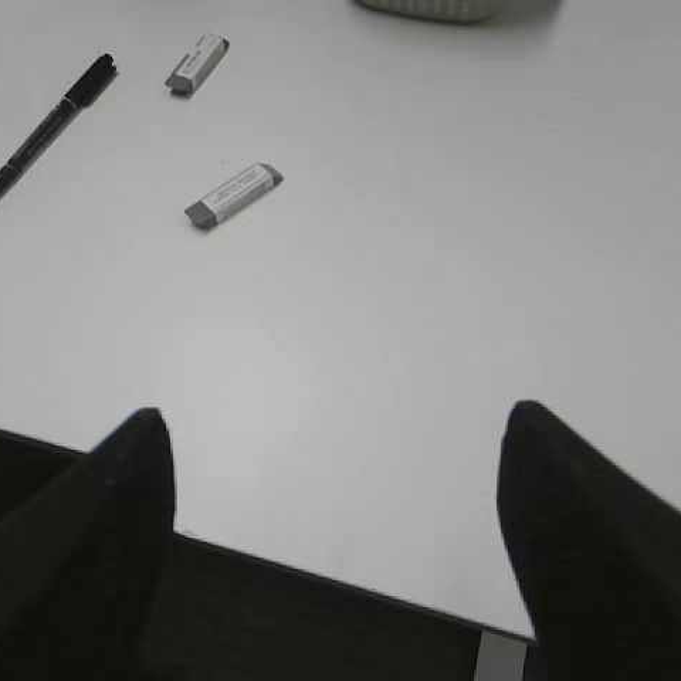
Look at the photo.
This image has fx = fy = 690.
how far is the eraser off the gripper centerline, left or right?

59 mm left

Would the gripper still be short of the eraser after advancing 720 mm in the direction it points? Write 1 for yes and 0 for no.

0

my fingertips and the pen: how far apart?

406 mm

